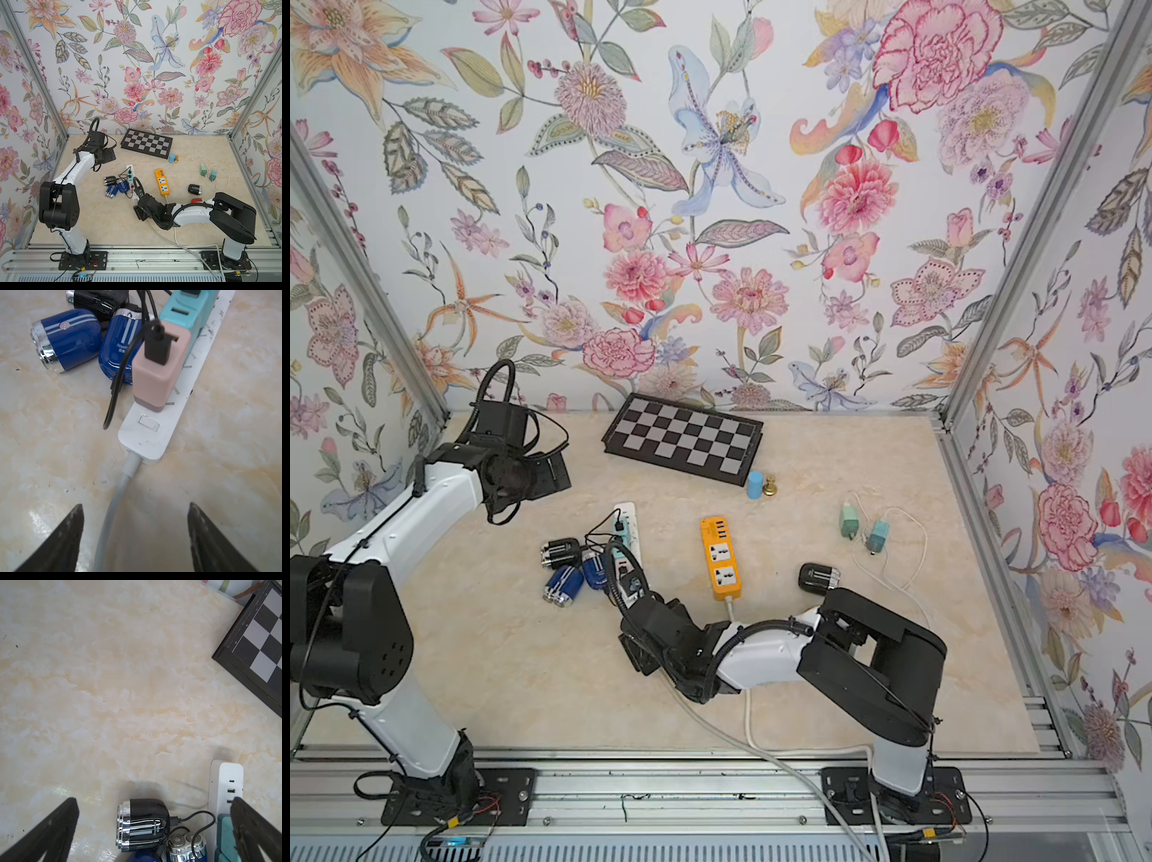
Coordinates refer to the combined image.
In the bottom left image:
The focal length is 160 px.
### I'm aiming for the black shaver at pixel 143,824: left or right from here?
Left

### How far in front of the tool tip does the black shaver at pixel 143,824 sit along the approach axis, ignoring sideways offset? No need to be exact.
0.06 m

